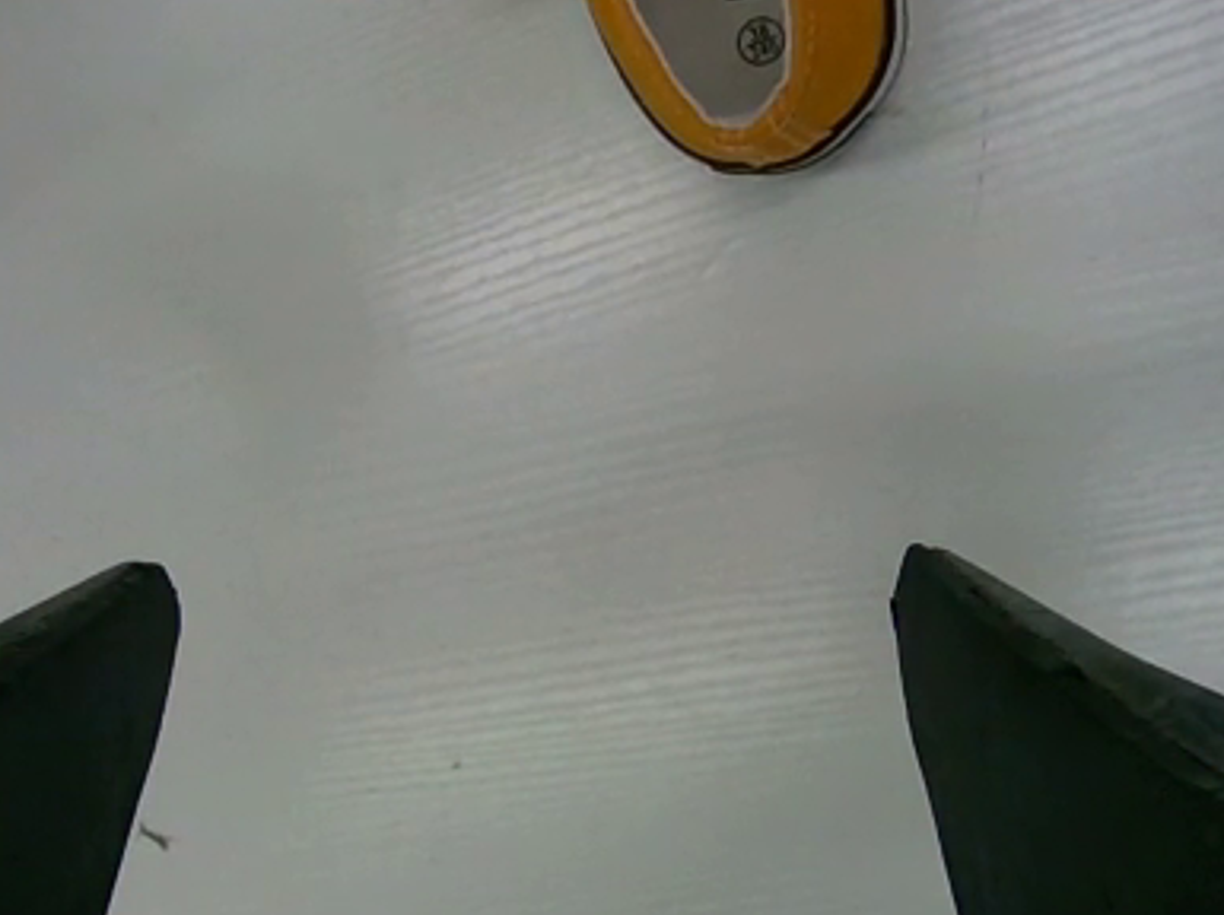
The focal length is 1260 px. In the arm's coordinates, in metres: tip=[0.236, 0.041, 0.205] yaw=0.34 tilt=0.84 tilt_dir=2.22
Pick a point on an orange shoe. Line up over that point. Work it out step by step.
Orange shoe: at (799, 58)
Spot straight below the gripper: (790, 432)
Offset right in the picture ≈ 0.013 m
Offset up in the picture ≈ 0.080 m
Picture right, in the arm's axes = (cos(yaw), sin(yaw)) = (cos(0.34), sin(0.34)) = (0.943, 0.333)
Picture up, in the arm's axes = (-sin(yaw), cos(yaw)) = (-0.333, 0.943)
Move = offset right × picture right + offset up × picture up = 0.013 × (0.943, 0.333) + 0.080 × (-0.333, 0.943) = (-0.014, 0.080) m
New position = tip + move = (0.236, 0.041) + (-0.014, 0.080) = (0.222, 0.121) m
Length of the move = √((-0.014)² + 0.080²) = 0.081 m
Already lined up (within 0.02 m)? 0.081 ≥ 0.02, so no
